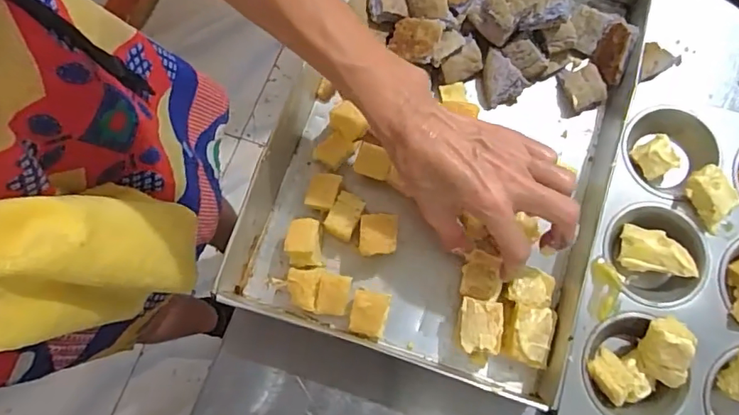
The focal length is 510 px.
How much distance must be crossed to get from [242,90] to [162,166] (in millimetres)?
757

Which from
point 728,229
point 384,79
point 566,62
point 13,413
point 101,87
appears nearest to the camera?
point 384,79

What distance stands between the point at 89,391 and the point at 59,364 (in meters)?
0.671

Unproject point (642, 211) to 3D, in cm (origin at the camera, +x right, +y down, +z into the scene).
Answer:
(20.5, 0.3, 36.4)

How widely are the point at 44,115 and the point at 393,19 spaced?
28.3 centimetres

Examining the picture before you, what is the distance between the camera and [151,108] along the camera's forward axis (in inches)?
21.51

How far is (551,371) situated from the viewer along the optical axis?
0.341 meters

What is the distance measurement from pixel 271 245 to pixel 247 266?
2.3 centimetres

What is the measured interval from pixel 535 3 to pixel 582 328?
9.48 inches

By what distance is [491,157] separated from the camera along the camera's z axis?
31.2cm

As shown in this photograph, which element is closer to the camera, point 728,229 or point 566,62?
point 728,229

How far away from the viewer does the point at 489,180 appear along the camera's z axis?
0.307 m

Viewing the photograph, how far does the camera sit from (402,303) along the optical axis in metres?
0.386

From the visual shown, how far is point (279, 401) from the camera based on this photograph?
384mm

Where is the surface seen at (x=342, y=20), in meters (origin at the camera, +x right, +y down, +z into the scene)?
(-0.015, -0.115, 0.308)

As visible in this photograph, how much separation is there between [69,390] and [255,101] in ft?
2.410

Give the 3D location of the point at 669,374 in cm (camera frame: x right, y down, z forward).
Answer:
(20.0, 11.1, 32.9)

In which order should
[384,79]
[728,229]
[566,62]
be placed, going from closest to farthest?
[384,79]
[728,229]
[566,62]

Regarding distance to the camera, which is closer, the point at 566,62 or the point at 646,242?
the point at 646,242

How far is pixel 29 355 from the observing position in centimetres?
54.9

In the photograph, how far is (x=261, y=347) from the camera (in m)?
0.404

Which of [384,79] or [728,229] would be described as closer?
[384,79]

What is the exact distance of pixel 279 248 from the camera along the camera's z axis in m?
0.401
